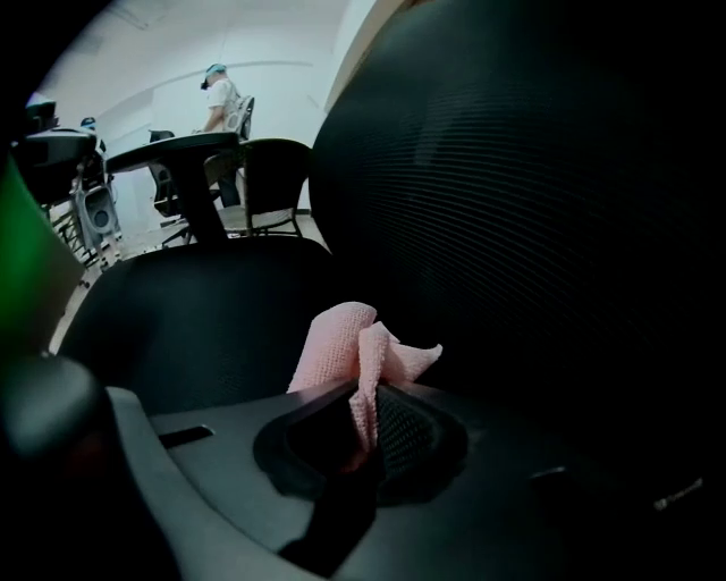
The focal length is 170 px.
Question: Give the depth of the point at (239, 211) relative to the camera.
a. 68.0cm b. 32.0cm
Answer: a

Question: Give the depth of the point at (238, 213) relative to the camera.
a. 43.8cm b. 98.7cm c. 65.8cm
Answer: c

Question: Give the depth of the point at (239, 169) relative to the camera.
a. 38.8cm b. 68.1cm
Answer: a

Question: How far is the point at (239, 211) to the point at (238, 213)?
a. 1.1cm b. 3.5cm c. 2.0cm
Answer: b

